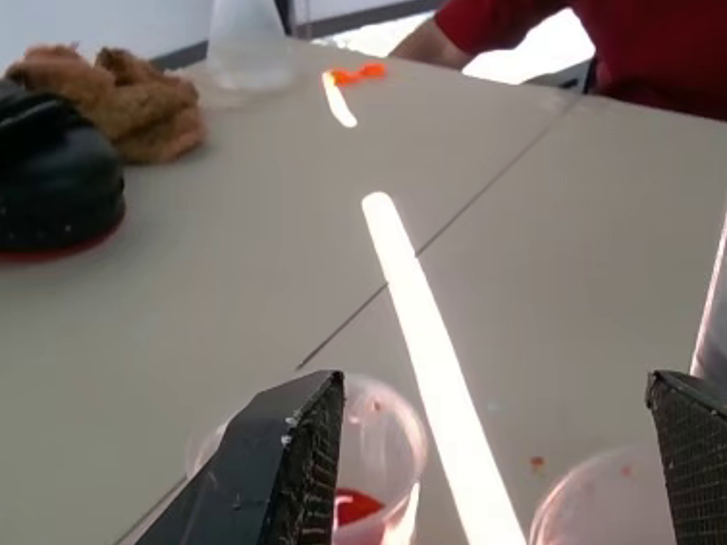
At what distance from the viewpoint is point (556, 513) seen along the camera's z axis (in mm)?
200

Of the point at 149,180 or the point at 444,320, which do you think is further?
the point at 149,180

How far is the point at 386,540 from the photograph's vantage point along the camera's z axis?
9.41 inches

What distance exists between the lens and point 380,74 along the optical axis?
2.686ft

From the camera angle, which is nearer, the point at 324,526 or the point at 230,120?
the point at 324,526

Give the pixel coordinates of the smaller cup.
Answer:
[359, 524]

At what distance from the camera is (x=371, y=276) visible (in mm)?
483

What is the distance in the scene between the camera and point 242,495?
6.8cm

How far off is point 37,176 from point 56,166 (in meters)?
0.016

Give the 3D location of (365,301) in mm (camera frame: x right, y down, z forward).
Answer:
(2, 18, 460)

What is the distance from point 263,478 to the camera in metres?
0.070

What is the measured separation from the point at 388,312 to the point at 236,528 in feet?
1.259

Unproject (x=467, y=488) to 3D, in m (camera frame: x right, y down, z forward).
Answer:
(0.046, 0.097, 0.333)

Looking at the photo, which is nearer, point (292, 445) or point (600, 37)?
point (292, 445)

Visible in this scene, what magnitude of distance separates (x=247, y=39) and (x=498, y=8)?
0.439 meters

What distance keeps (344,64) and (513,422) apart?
56.5 centimetres

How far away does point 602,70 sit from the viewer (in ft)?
3.359

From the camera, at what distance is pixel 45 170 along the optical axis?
49.9 cm
